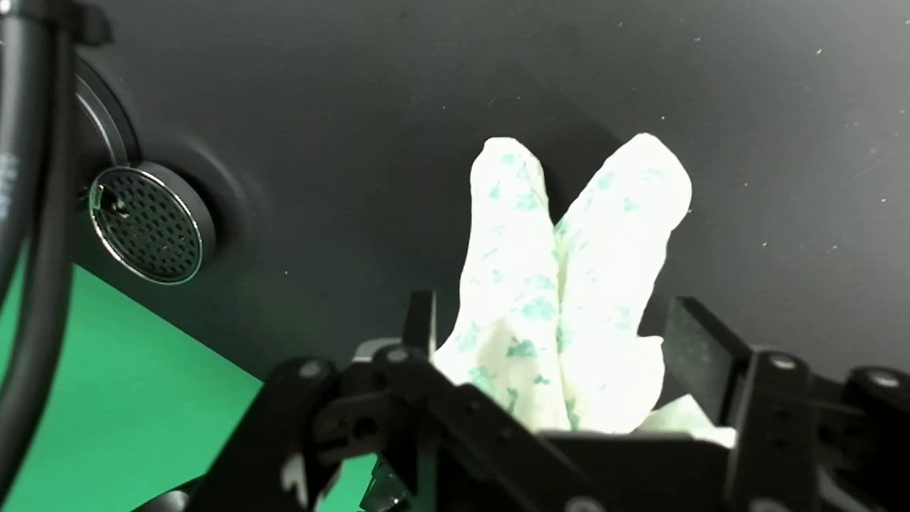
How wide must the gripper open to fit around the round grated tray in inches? 3.6 inches
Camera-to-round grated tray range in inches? 14.5 inches
